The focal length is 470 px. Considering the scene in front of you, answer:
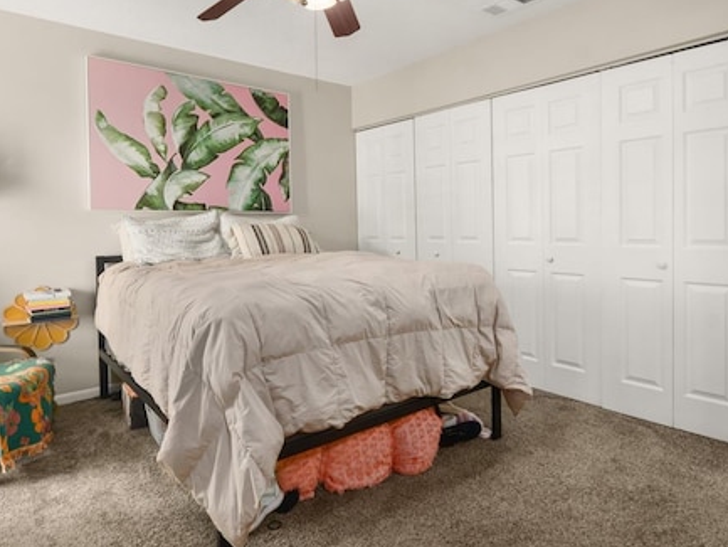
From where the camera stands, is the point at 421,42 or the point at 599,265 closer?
the point at 599,265

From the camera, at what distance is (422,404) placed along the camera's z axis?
2110mm

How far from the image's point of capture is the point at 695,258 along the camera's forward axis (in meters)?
2.48

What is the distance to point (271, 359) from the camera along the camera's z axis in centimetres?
162

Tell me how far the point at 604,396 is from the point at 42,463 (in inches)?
121

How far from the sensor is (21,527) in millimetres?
1811

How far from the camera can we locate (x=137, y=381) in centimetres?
214

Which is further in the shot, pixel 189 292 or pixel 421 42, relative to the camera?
pixel 421 42

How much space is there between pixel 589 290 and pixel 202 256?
2.49m

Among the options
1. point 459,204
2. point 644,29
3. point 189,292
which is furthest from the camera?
point 459,204

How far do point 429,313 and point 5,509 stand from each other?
1.88 m

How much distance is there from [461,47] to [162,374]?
10.1 ft

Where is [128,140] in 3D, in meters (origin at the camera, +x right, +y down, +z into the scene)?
(-1.67, -0.95, 3.24)

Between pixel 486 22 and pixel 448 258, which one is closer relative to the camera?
pixel 486 22

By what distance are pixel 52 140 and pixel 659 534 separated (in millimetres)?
3775

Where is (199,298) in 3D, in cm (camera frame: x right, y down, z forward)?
(-59, 9, 168)

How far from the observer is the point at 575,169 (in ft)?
9.58

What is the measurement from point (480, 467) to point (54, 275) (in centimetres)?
284

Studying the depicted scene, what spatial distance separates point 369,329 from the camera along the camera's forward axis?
188 cm

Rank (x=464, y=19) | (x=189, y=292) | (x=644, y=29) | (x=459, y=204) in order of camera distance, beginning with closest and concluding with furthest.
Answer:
(x=189, y=292), (x=644, y=29), (x=464, y=19), (x=459, y=204)

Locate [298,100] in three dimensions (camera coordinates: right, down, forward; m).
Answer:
(-0.59, -1.56, 4.10)

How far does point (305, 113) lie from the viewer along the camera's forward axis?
13.7 feet

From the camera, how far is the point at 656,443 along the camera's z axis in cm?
244
